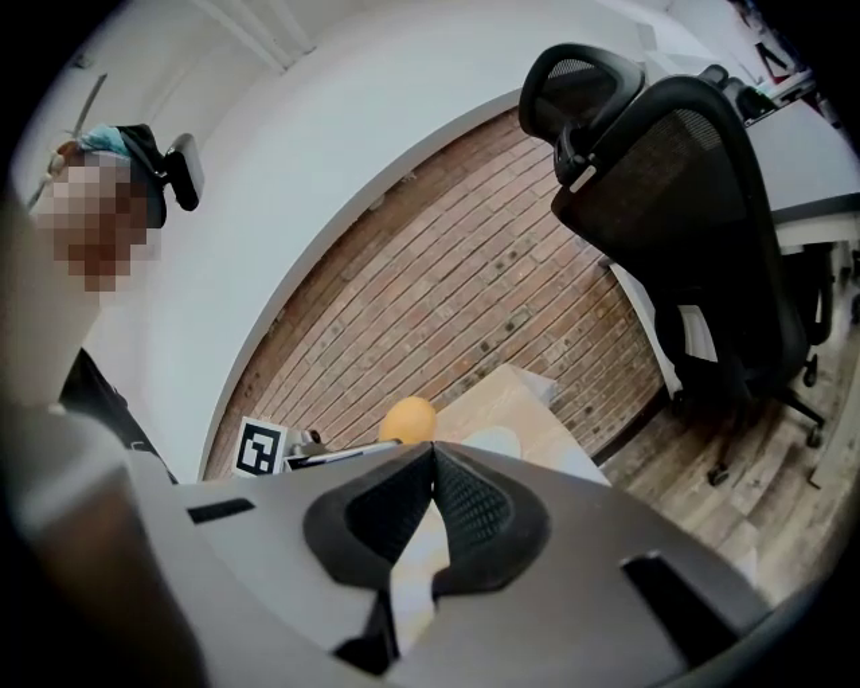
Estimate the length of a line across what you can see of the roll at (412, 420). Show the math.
True size ≈ 6.2 cm
Opposite edges: (382, 420), (436, 420)
Size in the image = 436 − 382 = 54 px
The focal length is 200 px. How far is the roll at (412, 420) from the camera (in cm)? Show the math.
Distance from the camera = focal length × true size ÷ size in the image = 200 × 6.2 ÷ 54 = 23.0 cm
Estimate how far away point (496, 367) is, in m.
0.70
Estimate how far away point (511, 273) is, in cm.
64.8
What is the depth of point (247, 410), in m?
0.92
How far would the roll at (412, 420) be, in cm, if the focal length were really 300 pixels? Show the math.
Distance from the camera = focal length × true size ÷ size in the image = 300 × 6.2 ÷ 54 = 34.4 cm
